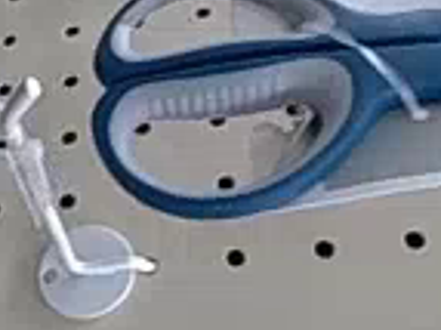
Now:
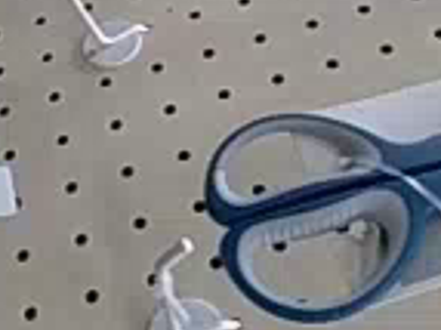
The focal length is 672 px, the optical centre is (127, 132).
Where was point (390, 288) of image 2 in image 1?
[306, 188]
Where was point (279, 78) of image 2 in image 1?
hidden
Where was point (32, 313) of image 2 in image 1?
out of view
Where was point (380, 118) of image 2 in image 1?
out of view
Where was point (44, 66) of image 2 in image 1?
out of view
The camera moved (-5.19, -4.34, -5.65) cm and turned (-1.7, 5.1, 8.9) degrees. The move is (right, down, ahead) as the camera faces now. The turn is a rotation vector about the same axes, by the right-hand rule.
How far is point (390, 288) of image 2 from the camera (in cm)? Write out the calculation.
Match in image 1: (306, 188)
Lens distortion: small
With the camera's turn undone = (306, 188) rotated by (1.7, -5.1, -8.9) degrees = (248, 144)
Disparity in y = 144 - 288 = -144 px
Pixels from centre = 144 - 132 = 12 px
Depth = (focal length * move down - pixels from centre * move ahead) / disparity = (672 * (-4.34) - 12 * (-5.65)) / (-144) = (-2916.48 - (-67.8)) / (-144) = -2848.68 / (-144) = 19.8 cm
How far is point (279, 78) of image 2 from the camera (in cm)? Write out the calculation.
Match in image 1: hidden, so can't triangulate
Estimated depth: about 35.0 cm
